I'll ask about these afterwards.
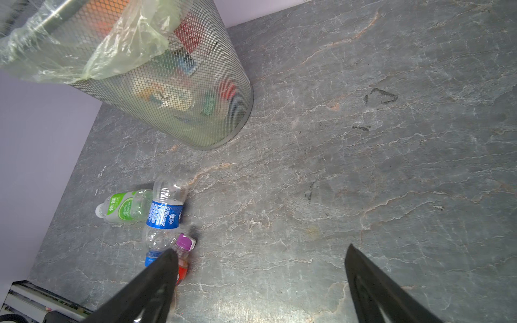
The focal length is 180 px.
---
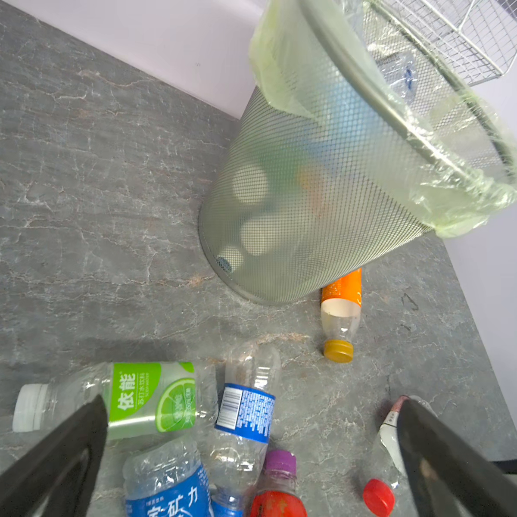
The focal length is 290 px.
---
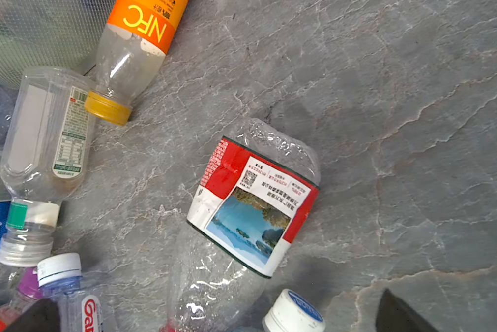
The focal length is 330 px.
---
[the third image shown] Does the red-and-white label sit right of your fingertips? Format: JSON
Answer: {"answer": true}
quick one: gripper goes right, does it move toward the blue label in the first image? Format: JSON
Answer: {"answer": false}
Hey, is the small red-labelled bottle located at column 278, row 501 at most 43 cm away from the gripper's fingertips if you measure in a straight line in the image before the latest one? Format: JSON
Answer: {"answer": true}
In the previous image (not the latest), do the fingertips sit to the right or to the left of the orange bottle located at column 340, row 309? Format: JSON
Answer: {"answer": "left"}
